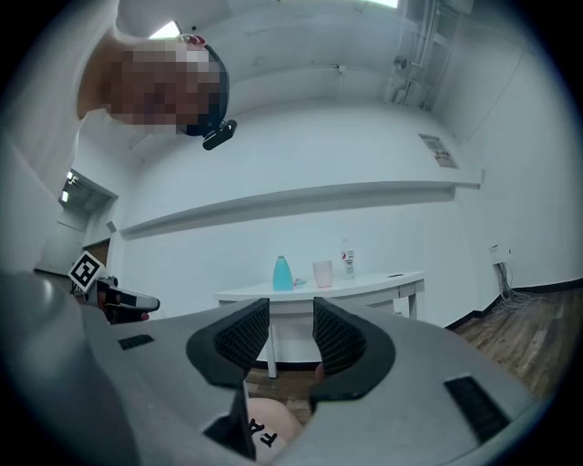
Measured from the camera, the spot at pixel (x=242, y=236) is 49.4 inches away.
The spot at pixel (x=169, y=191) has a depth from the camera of 56.6 inches.
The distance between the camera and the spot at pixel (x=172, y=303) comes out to 46.1 inches.
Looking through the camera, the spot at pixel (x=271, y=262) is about 44.8 inches away.
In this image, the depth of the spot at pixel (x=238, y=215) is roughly 52.4 inches.
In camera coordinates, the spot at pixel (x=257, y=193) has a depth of 46.3 inches.
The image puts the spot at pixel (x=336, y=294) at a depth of 16.3 inches.
